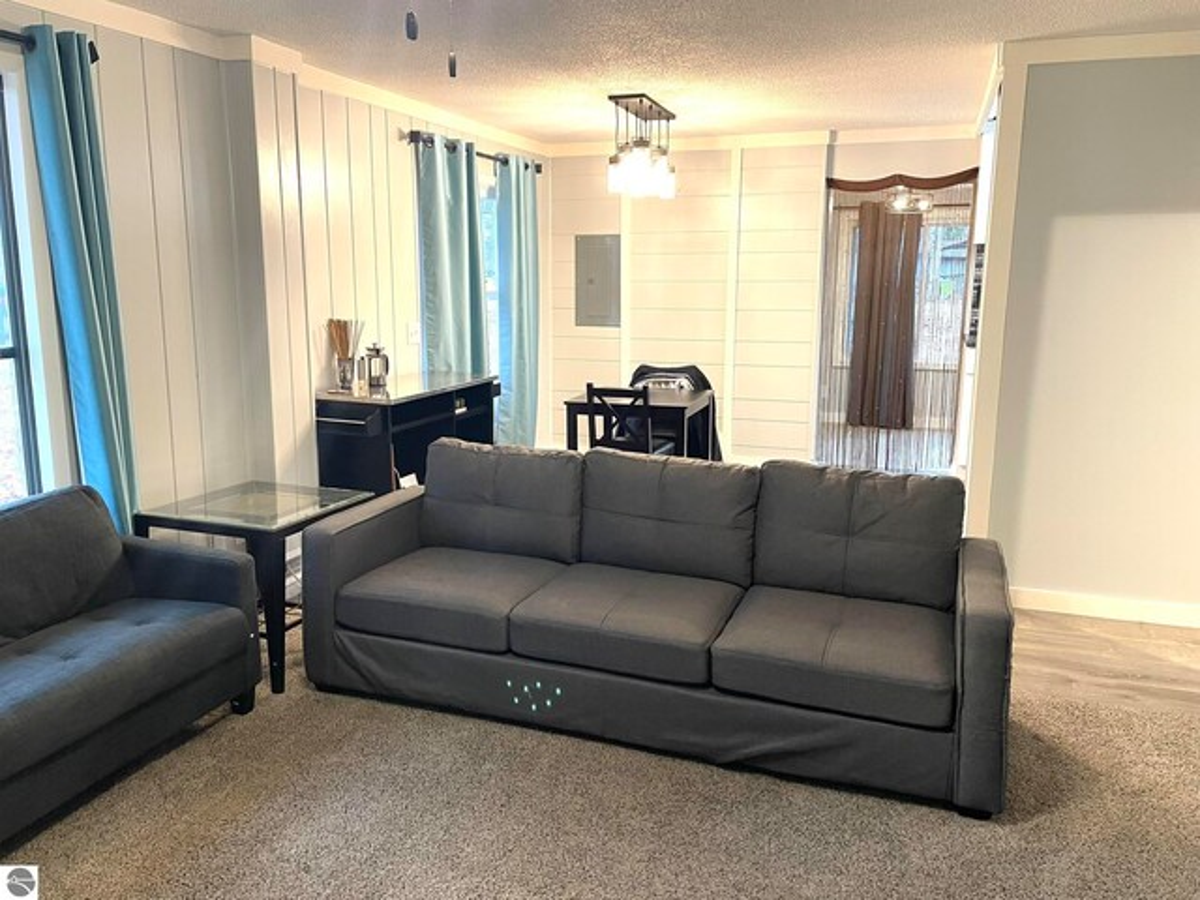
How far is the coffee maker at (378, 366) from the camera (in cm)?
484.8
